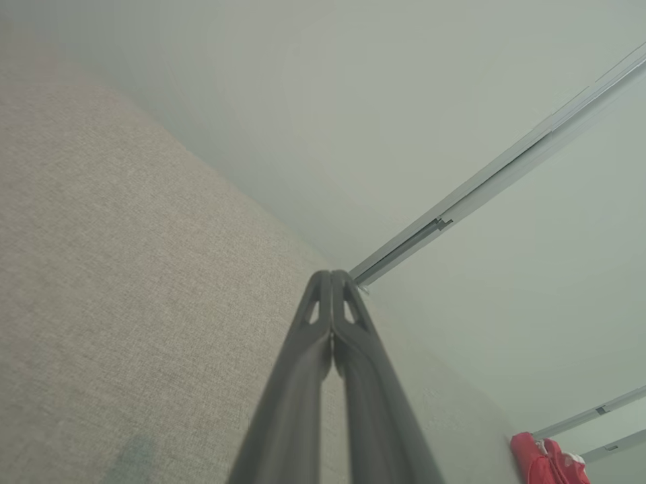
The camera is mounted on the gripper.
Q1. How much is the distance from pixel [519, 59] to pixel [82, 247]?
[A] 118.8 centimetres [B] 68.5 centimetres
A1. B

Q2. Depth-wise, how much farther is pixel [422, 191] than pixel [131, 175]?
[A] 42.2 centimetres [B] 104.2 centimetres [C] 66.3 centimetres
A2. A

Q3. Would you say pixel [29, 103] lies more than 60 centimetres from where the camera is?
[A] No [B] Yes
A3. A

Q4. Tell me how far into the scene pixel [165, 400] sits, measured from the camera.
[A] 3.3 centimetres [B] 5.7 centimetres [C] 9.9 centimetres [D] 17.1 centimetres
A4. D

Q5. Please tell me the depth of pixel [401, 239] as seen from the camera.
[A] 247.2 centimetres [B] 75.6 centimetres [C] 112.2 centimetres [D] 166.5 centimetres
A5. B

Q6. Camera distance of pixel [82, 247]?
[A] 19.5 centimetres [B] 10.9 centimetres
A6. A

